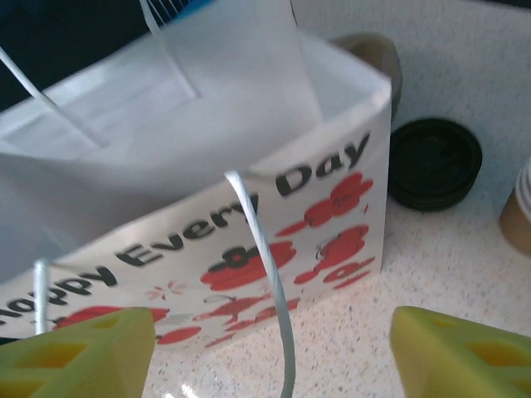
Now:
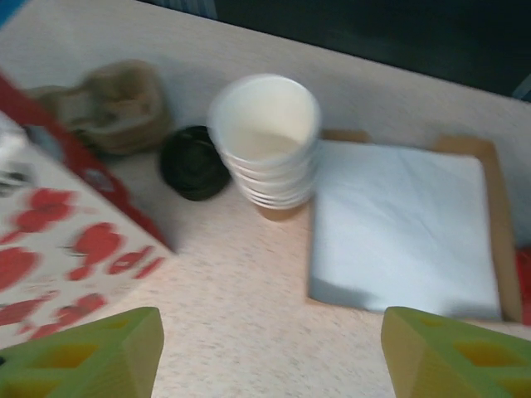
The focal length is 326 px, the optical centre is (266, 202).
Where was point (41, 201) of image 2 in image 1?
[345, 189]
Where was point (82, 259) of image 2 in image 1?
[317, 262]
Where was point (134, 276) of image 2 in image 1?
[335, 286]
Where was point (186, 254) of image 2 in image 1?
[392, 272]
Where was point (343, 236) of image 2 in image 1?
out of view
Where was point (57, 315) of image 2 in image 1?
[259, 313]
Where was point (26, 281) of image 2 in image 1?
[266, 278]
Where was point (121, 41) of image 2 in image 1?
[326, 19]
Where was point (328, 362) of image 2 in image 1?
out of view
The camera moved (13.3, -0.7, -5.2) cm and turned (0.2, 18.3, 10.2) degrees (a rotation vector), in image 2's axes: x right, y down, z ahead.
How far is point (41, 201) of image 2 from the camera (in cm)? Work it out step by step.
Match in image 1: (345, 189)
Lens distortion: small
Without the rotation = (345, 189) rotated by (-0.2, -18.3, -10.2) degrees = (237, 186)
Shift in x = 237 - 41 = 196 px
Pixels from centre = 237 - 266 = -29 px
Depth = (focal length * move right - pixels from centre * move ahead) / shift = (326 * 13.3 - (-29) * (-5.2)) / 196 = (4335.8 - 150.8) / 196 = 4185 / 196 = 21.4 cm
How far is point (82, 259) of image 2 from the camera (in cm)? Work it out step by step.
Match in image 1: (317, 262)
Lens distortion: small
Without the rotation = (317, 262) rotated by (-0.2, -18.3, -10.2) degrees = (223, 262)
Shift in x = 223 - 82 = 141 px
Pixels from centre = 223 - 266 = -43 px
Depth = (focal length * move right - pixels from centre * move ahead) / shift = (326 * 13.3 - (-43) * (-5.2)) / 141 = (4335.8 - 223.6) / 141 = 4112.2 / 141 = 29.2 cm
